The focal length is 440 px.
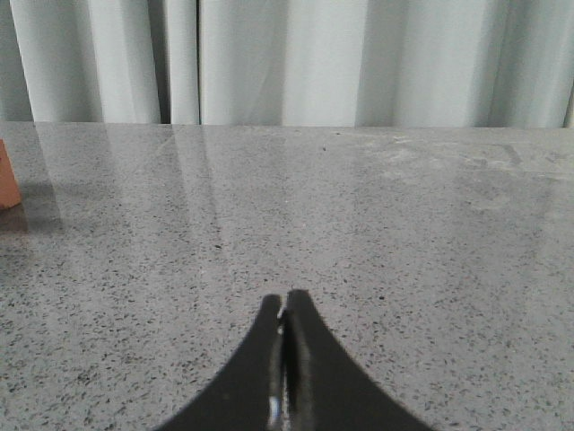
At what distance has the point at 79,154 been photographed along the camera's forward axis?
530 mm

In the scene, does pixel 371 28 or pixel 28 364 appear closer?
pixel 28 364

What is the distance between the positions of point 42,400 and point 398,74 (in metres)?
0.594

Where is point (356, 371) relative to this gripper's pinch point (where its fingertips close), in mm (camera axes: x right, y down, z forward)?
(10, -3, -39)

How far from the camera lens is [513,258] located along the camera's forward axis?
312 mm

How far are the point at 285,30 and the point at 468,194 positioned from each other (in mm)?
357

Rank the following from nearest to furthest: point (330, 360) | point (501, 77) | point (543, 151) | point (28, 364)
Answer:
point (330, 360)
point (28, 364)
point (543, 151)
point (501, 77)

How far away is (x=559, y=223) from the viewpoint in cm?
36.2

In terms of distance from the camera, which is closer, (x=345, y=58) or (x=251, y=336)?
(x=251, y=336)

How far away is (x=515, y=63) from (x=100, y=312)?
2.098 ft

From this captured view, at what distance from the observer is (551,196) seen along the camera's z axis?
0.413 meters

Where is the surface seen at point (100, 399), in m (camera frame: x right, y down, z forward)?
(-0.083, 0.088, 0.202)

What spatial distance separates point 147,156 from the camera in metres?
0.523

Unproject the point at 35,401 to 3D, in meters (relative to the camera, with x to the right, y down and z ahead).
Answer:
(-0.112, 0.088, 0.200)

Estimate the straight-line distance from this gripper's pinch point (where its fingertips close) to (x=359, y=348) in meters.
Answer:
0.127

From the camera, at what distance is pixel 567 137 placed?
0.589 m

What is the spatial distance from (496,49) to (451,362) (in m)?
0.542

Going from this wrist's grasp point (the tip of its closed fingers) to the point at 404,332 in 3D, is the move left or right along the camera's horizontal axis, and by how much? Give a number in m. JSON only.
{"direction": "right", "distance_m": 0.063}

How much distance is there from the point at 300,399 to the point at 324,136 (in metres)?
0.539

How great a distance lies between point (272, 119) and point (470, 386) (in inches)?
21.04

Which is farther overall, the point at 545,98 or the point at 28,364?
the point at 545,98

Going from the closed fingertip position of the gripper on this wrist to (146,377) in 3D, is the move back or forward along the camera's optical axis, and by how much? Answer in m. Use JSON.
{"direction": "forward", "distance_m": 0.097}

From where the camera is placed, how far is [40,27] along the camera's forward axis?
627 millimetres

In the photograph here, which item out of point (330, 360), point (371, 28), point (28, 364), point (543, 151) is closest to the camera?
point (330, 360)

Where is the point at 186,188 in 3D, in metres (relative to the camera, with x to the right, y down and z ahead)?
(-0.095, -0.017, 0.434)

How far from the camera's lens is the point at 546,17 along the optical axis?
59.4cm

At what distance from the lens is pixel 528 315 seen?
0.255m
